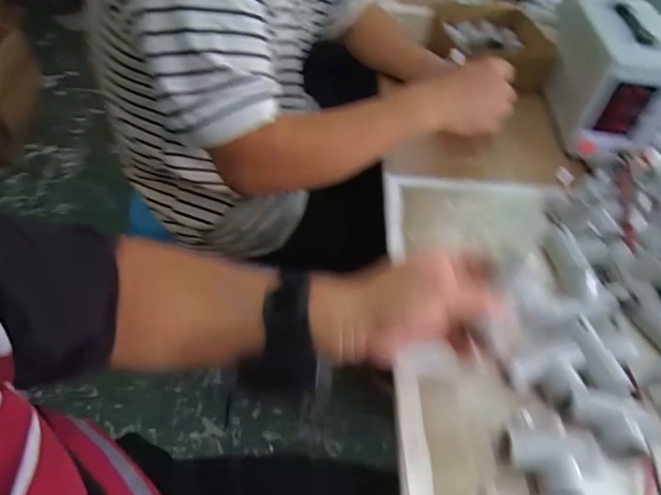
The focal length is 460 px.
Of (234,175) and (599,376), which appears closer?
(599,376)

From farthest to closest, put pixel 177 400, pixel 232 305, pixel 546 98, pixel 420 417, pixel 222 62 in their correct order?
1. pixel 177 400
2. pixel 546 98
3. pixel 222 62
4. pixel 420 417
5. pixel 232 305

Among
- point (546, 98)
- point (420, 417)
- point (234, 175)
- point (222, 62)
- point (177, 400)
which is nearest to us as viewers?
point (420, 417)

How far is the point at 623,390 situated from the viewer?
0.42 metres

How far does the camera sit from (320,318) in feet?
1.19

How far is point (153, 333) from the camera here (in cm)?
35.3

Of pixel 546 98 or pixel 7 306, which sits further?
pixel 546 98

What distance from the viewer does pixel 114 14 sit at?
537 millimetres

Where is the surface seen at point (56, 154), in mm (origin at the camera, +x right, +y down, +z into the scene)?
(-1029, -349, 1776)

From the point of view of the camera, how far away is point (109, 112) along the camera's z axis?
67.8 cm

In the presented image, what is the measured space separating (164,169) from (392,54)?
1.553 feet

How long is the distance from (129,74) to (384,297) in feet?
1.54

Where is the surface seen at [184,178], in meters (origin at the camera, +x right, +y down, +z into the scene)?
(-0.225, -0.106, 0.723)

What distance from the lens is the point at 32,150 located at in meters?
1.77

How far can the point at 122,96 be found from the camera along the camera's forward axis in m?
0.64

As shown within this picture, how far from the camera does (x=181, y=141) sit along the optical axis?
67.8 centimetres

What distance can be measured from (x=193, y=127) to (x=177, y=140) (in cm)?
19.0

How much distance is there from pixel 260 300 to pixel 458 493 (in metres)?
0.22

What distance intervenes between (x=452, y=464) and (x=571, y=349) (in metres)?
0.16

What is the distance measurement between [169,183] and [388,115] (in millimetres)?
416

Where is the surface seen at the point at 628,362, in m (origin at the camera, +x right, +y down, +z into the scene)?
(0.294, 0.113, 0.446)

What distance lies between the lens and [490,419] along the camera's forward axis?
399 millimetres

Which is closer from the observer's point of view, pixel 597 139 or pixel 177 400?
pixel 597 139
